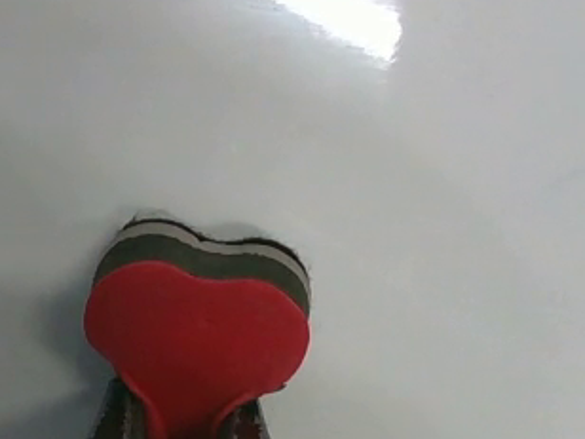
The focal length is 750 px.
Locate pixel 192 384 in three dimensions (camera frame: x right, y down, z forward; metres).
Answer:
(-0.017, 0.027, 0.121)

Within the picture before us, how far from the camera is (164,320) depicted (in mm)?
119

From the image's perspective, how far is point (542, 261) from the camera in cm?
17.3

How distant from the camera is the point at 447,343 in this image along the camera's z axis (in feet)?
0.57

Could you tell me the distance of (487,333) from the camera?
17.5 centimetres

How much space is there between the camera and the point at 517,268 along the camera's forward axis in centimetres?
17.2

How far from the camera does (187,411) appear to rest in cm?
12.2

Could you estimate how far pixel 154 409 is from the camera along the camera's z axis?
0.12 m

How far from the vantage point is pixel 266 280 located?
120 mm

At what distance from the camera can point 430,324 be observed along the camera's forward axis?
0.17m
